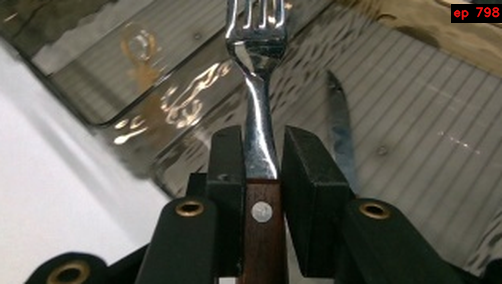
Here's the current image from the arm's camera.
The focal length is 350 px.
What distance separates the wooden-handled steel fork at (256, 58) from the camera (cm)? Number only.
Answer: 10.9
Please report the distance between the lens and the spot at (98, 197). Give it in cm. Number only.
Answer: 24.1
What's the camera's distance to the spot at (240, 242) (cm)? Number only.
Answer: 7.5
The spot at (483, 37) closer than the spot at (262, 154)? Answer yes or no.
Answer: No
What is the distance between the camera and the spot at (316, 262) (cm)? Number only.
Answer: 7.4
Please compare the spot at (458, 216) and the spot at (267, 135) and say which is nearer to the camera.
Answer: spot at (267, 135)
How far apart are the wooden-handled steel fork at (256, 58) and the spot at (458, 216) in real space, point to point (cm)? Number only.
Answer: 18.9
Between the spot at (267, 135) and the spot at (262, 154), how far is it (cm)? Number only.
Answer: 0.6
